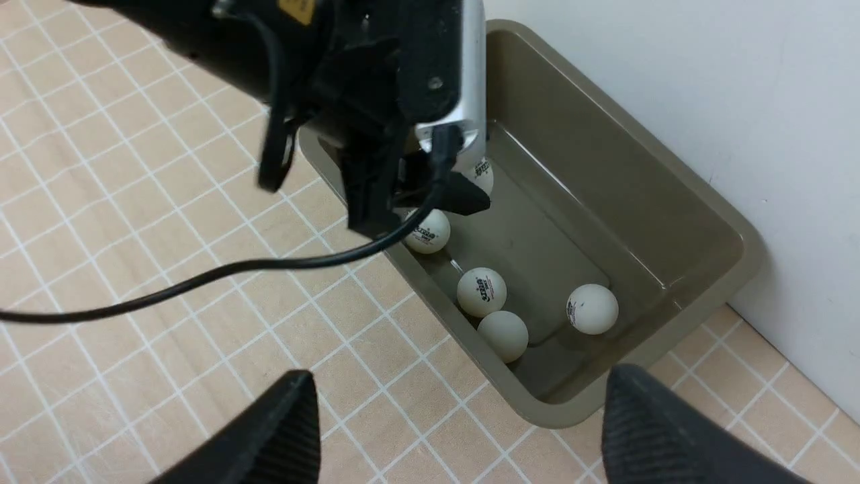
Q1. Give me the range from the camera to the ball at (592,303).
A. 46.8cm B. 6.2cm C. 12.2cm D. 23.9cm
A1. A. 46.8cm

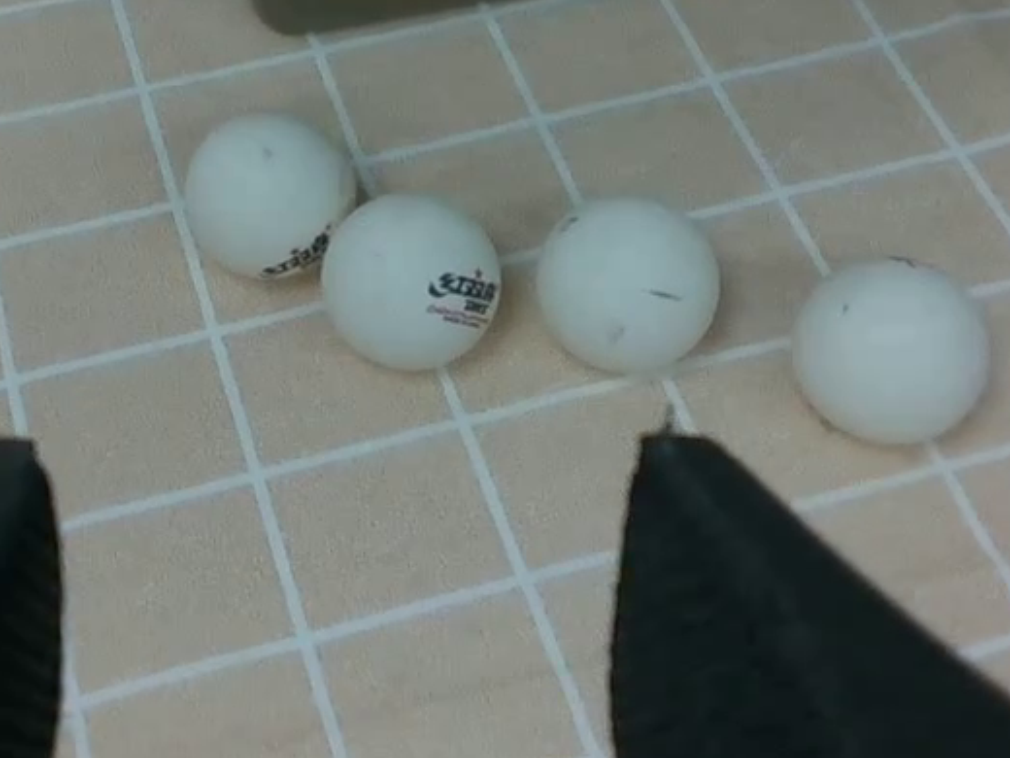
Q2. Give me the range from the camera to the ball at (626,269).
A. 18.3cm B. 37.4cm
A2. B. 37.4cm

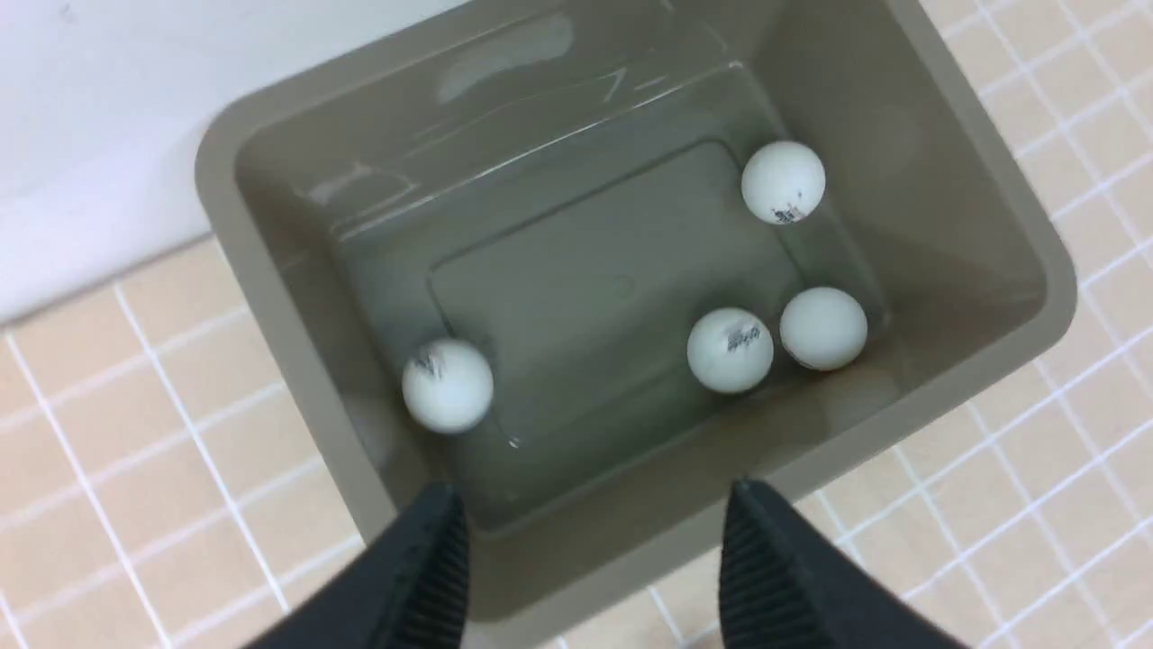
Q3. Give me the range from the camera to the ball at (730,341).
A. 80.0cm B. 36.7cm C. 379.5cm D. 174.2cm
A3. B. 36.7cm

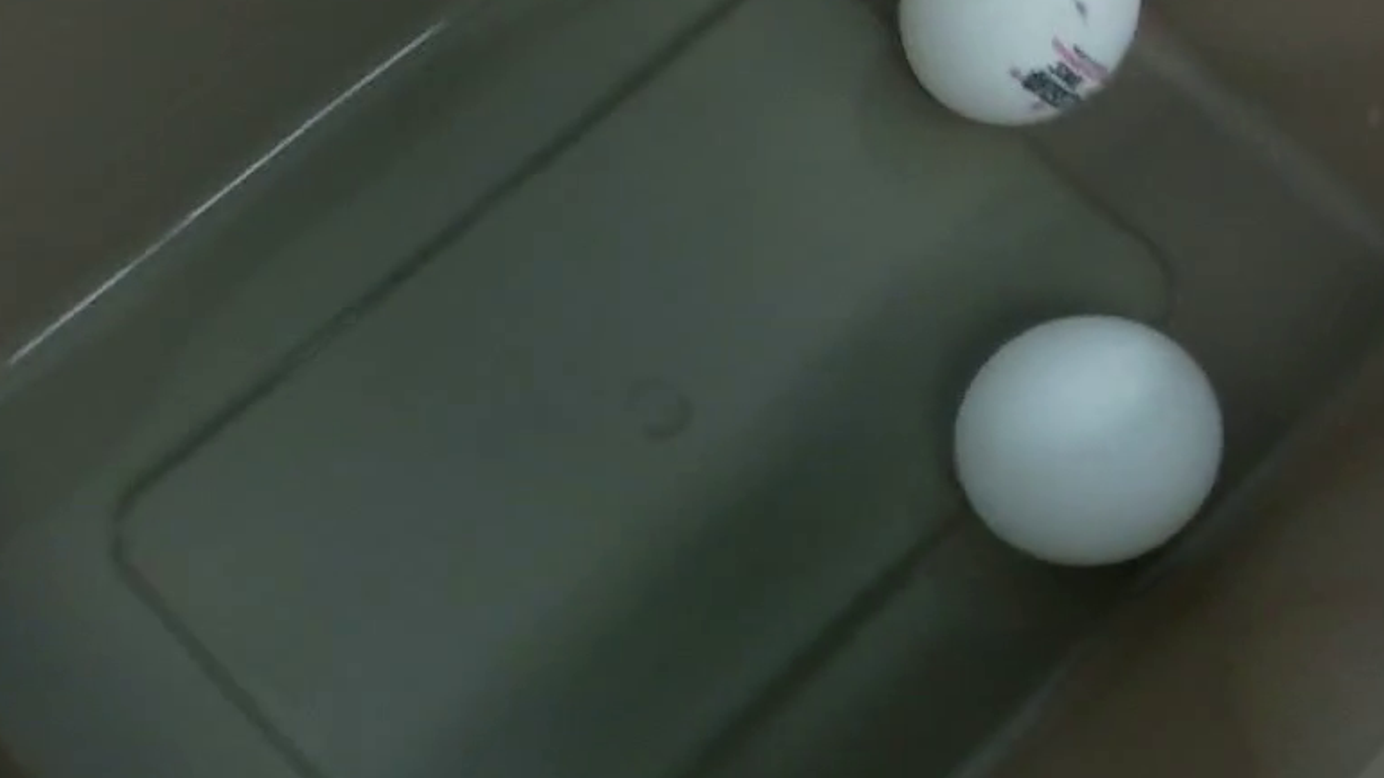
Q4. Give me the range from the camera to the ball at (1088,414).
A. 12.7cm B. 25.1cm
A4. B. 25.1cm

